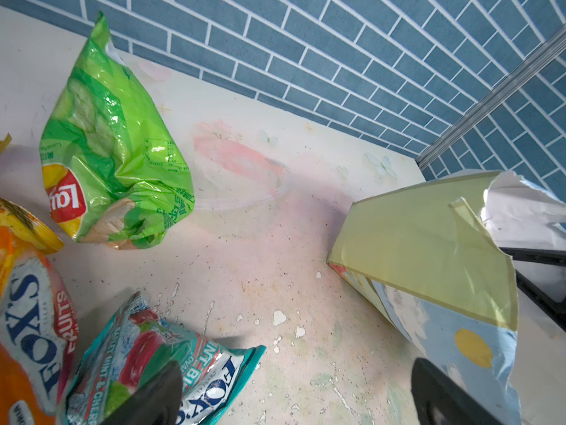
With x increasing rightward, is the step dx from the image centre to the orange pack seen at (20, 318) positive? no
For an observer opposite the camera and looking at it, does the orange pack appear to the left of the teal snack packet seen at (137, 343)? no
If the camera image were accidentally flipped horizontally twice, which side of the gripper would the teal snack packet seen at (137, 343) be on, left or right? left
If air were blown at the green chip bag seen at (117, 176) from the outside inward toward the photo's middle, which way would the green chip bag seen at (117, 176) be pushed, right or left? right
